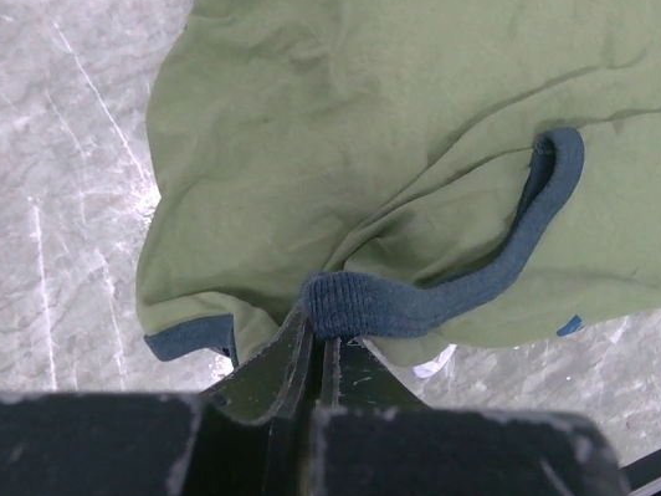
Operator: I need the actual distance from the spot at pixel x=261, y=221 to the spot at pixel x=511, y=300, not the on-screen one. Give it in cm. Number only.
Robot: 15.2
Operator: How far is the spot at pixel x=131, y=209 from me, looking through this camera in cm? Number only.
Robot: 27.5
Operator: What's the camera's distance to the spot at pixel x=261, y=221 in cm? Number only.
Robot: 27.3
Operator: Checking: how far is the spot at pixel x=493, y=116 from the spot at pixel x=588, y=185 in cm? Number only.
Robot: 7.1
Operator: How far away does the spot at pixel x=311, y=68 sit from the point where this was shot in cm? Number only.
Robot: 27.4
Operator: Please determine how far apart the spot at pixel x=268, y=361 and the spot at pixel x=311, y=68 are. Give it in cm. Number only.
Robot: 21.6
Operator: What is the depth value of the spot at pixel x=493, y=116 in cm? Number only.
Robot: 27.7
